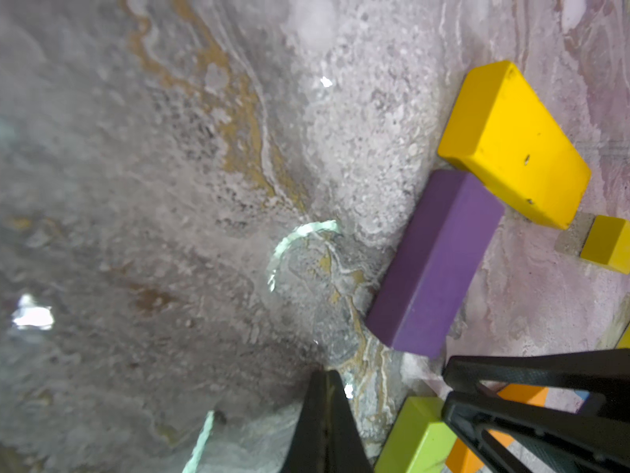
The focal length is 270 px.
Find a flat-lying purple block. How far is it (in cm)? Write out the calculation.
Position in the image: (458, 212)
Edges: (395, 349), (475, 177)
Apparent size = √((475 − 395)² + (349 − 177)²) = 190 px
Physical size ≈ 5.9 cm
Distance from the camera = focal length × physical size / apparent size = 270 × 5.9 / 190 = 8.4 cm
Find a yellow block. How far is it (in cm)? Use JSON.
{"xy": [613, 243], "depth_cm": 17.3}
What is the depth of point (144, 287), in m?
0.062
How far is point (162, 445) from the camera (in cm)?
7.4
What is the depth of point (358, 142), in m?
0.080
